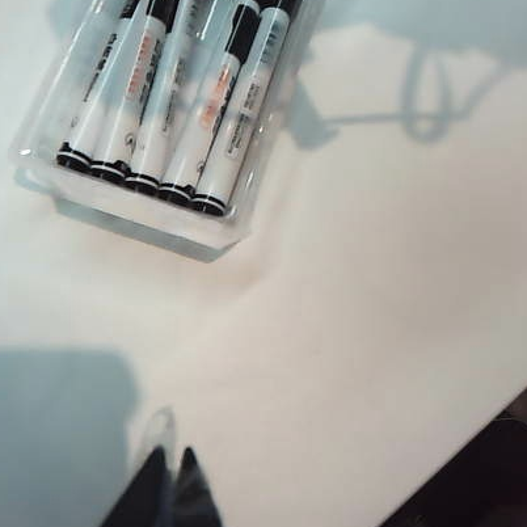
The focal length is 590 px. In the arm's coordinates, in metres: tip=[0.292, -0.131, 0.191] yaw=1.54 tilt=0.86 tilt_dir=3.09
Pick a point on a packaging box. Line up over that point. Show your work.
Packaging box: pixel (286, 87)
Going straight down, the gripper lands at: (189, 459)
Error right in the picture ≈ 0.040 m
Error up in the picture ≈ 0.174 m
Picture right, in the arm's axes = (cos(yaw), sin(yaw)) = (cos(1.54), sin(1.54)) = (0.031, 1.000)
Picture up, in the arm's axes = (-sin(yaw), cos(yaw)) = (-1.000, 0.031)
Move = error right × picture right + error up × picture up = 0.040 × (0.031, 1.000) + 0.174 × (-1.000, 0.031) = (-0.173, 0.045) m
Goal = tip + move = (0.292, -0.131) + (-0.173, 0.045) = (0.119, -0.086) m
Length of the move = √((-0.173)² + 0.045²) = 0.179 m
Lined up before moving (within 0.02 m)? 0.179 ≥ 0.02, so no
